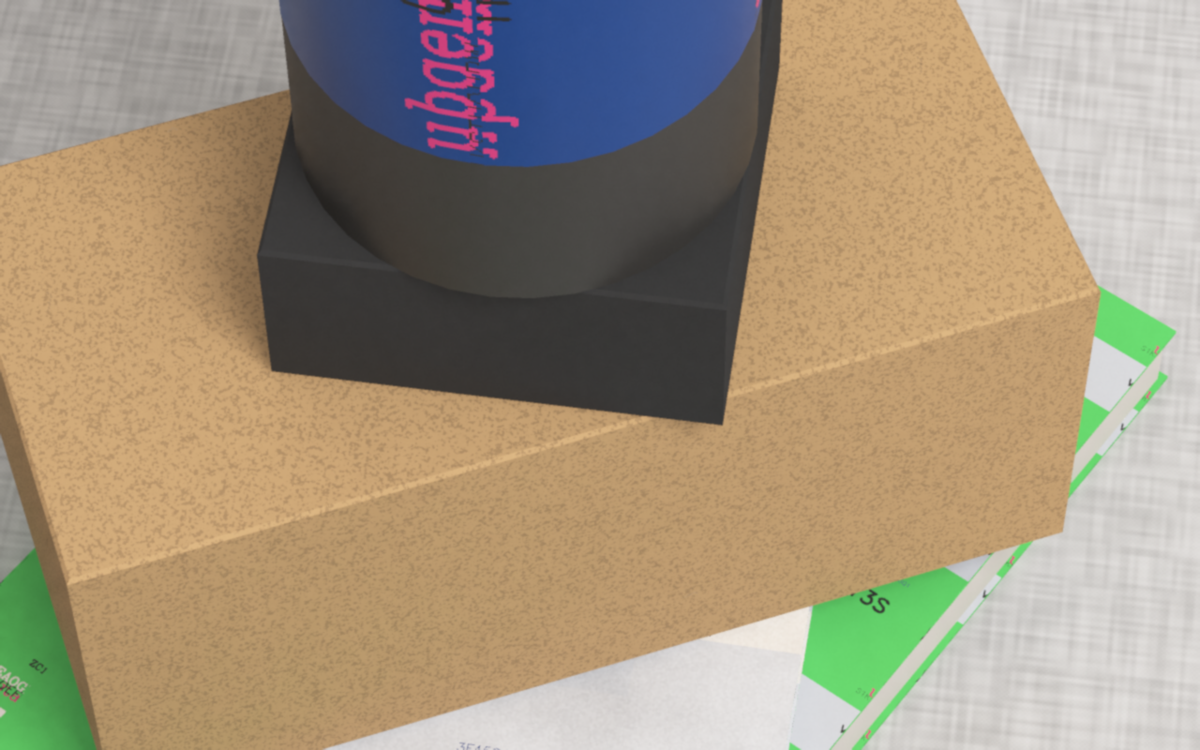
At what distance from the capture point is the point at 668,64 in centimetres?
72.4

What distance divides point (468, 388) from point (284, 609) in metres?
0.057

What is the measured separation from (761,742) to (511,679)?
5.3 centimetres

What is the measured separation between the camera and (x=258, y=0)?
1.014 metres

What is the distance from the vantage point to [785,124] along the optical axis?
0.839 m

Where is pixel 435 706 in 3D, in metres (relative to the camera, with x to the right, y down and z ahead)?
(-0.034, 0.068, 0.861)

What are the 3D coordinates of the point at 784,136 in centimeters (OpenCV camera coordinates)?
(3.7, -4.8, 83.7)

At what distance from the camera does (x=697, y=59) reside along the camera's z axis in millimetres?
730

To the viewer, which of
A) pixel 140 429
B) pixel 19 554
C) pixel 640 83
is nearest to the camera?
pixel 640 83

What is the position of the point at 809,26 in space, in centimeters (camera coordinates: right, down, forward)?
(4.3, -7.1, 85.3)

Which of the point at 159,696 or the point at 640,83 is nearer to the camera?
the point at 640,83

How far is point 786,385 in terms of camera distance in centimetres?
80.6

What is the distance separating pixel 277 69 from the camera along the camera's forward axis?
1002mm

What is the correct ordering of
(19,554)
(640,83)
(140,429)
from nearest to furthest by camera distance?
(640,83), (140,429), (19,554)

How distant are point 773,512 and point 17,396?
154 mm

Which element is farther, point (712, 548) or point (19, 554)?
point (19, 554)

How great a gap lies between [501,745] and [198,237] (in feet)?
0.409

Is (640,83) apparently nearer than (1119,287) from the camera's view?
Yes

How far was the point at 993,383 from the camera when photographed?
83.1cm

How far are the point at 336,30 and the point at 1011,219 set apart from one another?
0.165 meters

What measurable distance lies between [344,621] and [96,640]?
0.170ft

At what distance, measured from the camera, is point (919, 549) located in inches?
34.44

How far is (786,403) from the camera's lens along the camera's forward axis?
2.662 ft
